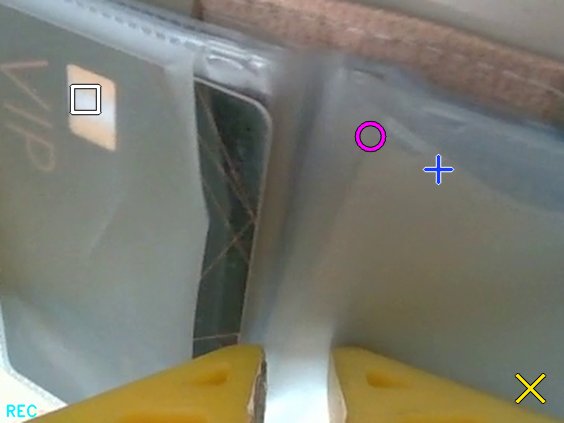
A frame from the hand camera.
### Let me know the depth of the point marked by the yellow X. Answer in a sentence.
The point marked by the yellow X lies at roughly 3.3 inches from the camera.

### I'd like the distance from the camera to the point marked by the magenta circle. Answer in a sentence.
Measured from the camera, the point marked by the magenta circle is 3.0 inches away.

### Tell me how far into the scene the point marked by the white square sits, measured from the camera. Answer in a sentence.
The camera depth at the point marked by the white square is 3.4 inches.

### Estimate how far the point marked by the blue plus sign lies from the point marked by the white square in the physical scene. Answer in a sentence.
The distance separating the point marked by the white square and the point marked by the blue plus sign is roughly 2.0 inches.

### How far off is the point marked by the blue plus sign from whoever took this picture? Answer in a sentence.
The range from the camera to the point marked by the blue plus sign is 2.9 inches.

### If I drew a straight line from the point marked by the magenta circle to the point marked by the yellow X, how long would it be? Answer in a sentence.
The distance of the point marked by the magenta circle from the point marked by the yellow X is about 1.6 inches.

